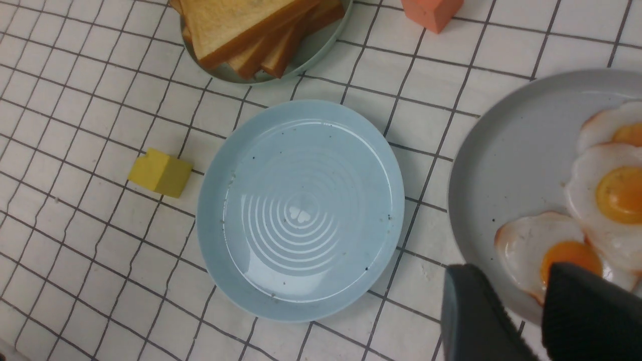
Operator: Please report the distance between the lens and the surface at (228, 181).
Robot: 42.6 cm.
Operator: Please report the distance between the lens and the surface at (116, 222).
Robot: 46.3 cm.
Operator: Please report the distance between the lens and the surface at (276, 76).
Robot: 40.8 cm.
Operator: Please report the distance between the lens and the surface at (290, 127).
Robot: 41.6 cm.
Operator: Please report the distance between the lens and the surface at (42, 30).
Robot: 57.6 cm.
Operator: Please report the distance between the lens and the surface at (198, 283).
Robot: 41.3 cm.
